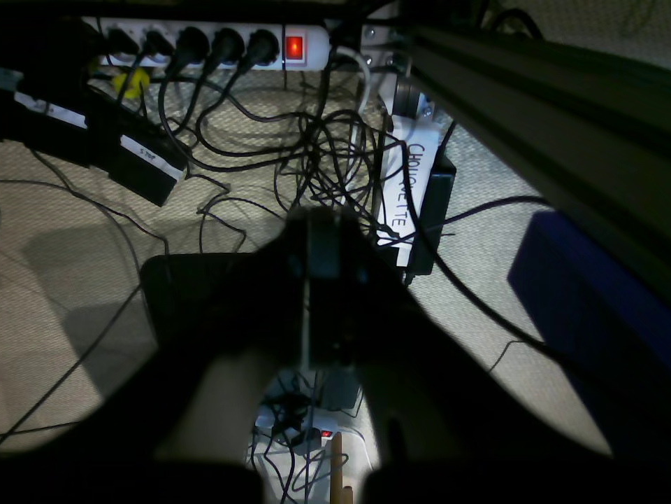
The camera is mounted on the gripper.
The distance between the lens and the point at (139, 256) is 18.5 in.
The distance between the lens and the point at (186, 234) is 18.0 in.
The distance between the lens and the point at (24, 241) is 18.0 in.
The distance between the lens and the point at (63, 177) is 16.4 in.
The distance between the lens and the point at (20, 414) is 24.9 in.
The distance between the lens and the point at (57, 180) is 16.5 in.
